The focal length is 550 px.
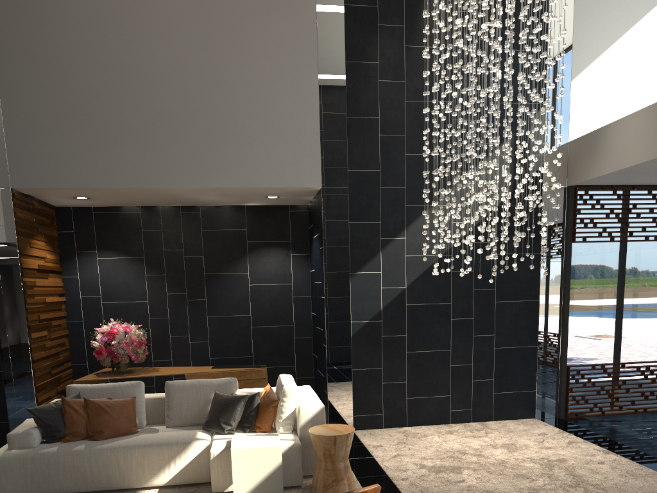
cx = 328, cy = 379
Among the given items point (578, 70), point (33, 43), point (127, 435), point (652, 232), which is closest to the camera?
point (127, 435)

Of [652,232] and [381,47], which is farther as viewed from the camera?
[652,232]

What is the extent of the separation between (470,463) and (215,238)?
4.36 metres

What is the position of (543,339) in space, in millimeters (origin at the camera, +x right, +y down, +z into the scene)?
(2648, -487, 6807)

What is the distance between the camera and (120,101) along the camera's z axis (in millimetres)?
5679

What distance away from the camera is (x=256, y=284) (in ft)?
24.4

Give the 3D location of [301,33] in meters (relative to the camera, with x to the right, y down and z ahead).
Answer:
(-0.29, -3.65, 5.84)

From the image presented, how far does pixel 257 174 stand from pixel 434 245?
2054 mm

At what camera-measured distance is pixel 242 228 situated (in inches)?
287

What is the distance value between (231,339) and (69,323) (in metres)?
2.07

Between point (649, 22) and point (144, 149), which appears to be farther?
point (649, 22)

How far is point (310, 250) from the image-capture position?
24.1 ft

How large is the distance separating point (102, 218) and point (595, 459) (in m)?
6.34

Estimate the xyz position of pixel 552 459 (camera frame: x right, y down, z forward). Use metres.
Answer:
(2.16, 0.77, 5.32)

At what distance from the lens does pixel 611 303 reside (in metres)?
6.86

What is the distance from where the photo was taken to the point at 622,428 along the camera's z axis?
6402 mm

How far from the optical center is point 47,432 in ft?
15.9

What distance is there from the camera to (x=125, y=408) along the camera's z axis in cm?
510

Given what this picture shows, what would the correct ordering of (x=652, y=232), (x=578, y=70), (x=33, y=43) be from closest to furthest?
(x=33, y=43)
(x=578, y=70)
(x=652, y=232)

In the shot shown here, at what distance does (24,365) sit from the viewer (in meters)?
5.94

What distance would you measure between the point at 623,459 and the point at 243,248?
5106mm

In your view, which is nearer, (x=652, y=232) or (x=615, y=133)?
(x=615, y=133)

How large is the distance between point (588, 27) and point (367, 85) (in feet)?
8.76
